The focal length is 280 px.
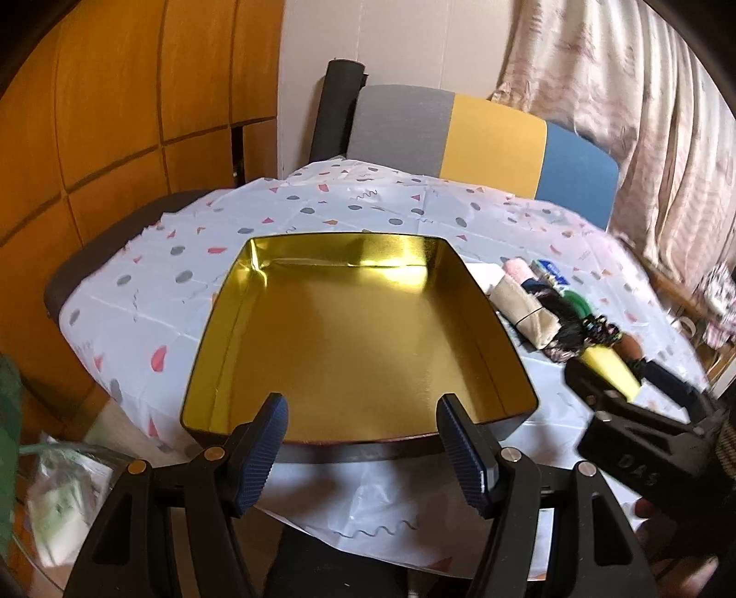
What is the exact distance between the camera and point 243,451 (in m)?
0.074

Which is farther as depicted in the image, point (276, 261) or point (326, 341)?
point (276, 261)

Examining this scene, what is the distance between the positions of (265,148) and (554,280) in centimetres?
138.7

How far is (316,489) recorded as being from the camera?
18.8 cm

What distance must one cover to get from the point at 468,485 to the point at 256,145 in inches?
57.50

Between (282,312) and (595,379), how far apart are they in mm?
303

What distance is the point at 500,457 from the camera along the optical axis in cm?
7.2

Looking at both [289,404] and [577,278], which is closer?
[289,404]

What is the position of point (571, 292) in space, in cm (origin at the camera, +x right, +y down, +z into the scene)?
(30.6, -4.3, 32.8)

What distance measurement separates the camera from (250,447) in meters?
0.076

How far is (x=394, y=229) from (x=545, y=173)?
0.790 metres

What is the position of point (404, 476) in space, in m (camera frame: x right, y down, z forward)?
(0.034, 0.121, 0.197)

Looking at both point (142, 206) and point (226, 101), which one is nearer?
point (142, 206)

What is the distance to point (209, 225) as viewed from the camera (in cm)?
47.2

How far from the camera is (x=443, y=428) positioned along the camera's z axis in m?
0.101

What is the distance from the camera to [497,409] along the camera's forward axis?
241 mm

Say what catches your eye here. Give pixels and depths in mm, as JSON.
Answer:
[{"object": "gold-lined tin", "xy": [359, 345], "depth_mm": 291}, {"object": "worktop", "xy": [152, 285], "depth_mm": 341}]

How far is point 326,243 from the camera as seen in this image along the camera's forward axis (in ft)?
1.213
